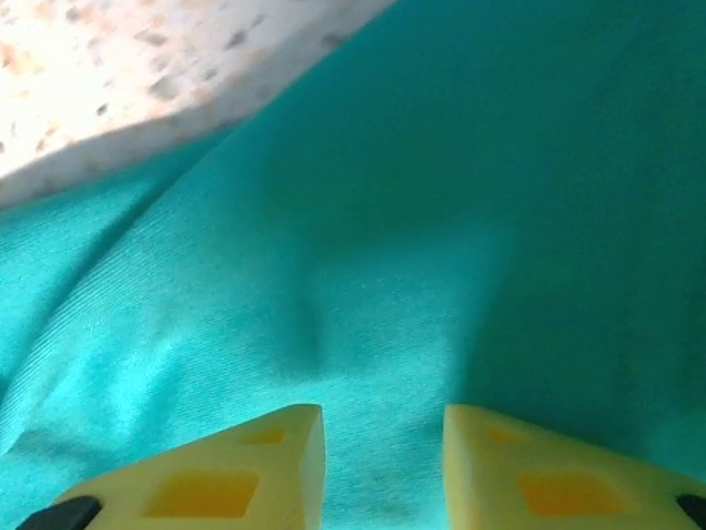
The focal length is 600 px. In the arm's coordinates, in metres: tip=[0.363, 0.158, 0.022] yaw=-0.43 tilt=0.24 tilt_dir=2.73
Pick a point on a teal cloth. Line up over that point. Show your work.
Teal cloth: pixel (560, 200)
Going straight down, the gripper lands at: (387, 417)
Offset right in the image ≈ 0.022 m
Offset up in the image ≈ 0.039 m
Image right, in the arm's axes = (cos(yaw), sin(yaw)) = (cos(-0.43), sin(-0.43)) = (0.909, -0.417)
Image up, in the arm's axes = (-sin(yaw), cos(yaw)) = (0.417, 0.909)
Move = offset right * image right + offset up * image up = 0.022 * (0.909, -0.417) + 0.039 * (0.417, 0.909) = (0.036, 0.026) m
Goal = tip + move = (0.363, 0.158) + (0.036, 0.026) = (0.399, 0.184) m
Length of the move = sqrt(0.036^2 + 0.026^2) = 0.044 m
Lined up before the move (within 0.02 m)? 0.044 >= 0.02, so no
